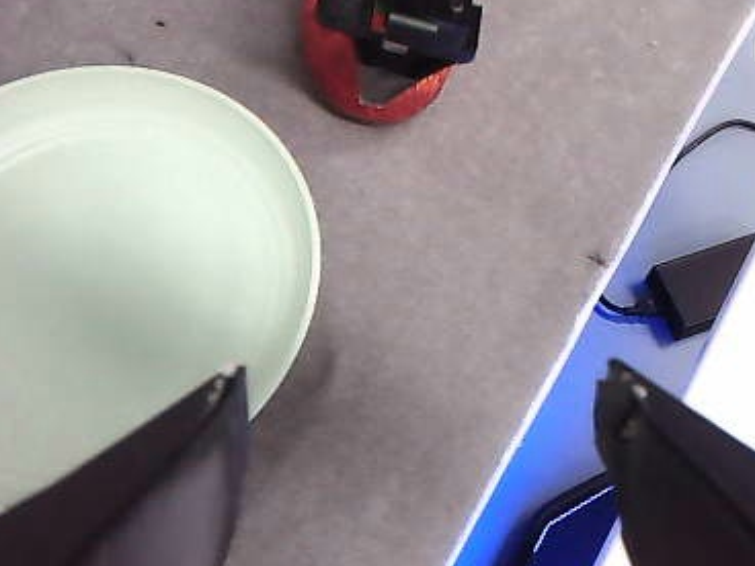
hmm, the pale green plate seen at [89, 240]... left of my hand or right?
left
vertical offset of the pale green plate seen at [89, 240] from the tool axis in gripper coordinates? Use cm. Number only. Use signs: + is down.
8.9
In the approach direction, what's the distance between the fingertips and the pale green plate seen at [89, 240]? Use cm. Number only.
27.0
